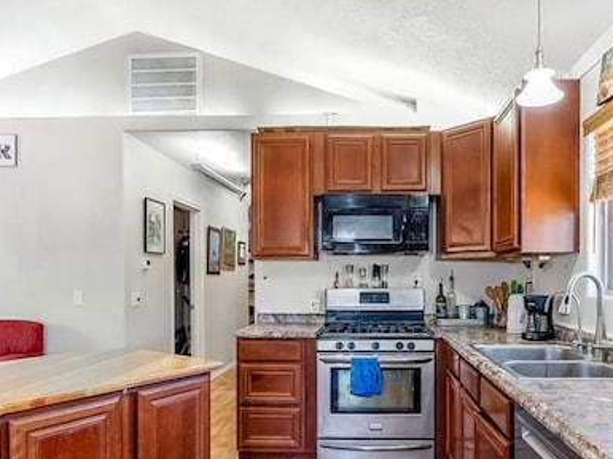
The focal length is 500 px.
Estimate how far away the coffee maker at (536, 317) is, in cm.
277.1
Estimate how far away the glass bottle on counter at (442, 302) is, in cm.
382.0
